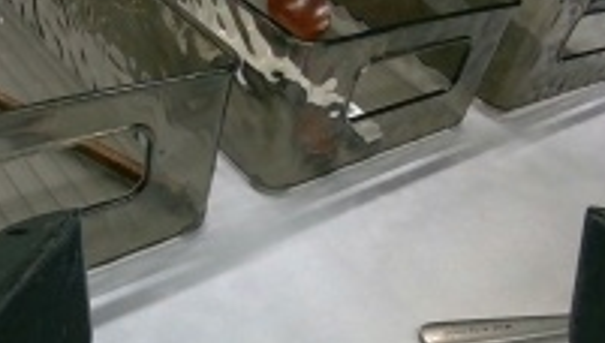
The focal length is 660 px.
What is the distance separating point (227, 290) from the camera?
243mm

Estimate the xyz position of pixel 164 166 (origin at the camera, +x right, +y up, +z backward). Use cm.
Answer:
(-4.8, 0.1, -22.6)

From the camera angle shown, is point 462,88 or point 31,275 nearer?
point 31,275

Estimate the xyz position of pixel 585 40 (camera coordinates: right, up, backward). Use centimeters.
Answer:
(17.2, 7.9, -40.7)

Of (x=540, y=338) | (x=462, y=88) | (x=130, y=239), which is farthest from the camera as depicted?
(x=462, y=88)

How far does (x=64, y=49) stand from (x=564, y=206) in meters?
0.267

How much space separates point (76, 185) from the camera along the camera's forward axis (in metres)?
0.267

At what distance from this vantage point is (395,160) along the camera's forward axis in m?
0.337

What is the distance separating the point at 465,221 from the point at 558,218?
55mm

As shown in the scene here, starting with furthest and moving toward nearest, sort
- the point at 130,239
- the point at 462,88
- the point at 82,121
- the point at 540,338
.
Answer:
the point at 462,88 → the point at 540,338 → the point at 130,239 → the point at 82,121

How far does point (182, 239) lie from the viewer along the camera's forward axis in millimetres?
258

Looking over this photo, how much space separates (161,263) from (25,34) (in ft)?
0.582

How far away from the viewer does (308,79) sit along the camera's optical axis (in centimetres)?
25.6

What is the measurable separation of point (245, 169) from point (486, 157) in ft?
0.464

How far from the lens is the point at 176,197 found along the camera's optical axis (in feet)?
0.790

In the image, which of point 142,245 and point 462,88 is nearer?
point 142,245

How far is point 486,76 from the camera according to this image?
0.395m

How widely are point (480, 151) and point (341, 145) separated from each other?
3.87 inches

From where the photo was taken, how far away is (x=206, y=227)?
0.267 metres

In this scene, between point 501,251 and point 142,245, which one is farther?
point 501,251

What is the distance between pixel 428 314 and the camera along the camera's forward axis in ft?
0.845

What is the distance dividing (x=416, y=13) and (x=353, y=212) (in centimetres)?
15.3

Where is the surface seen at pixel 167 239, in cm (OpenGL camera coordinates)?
(-5.3, -2.7, -25.3)
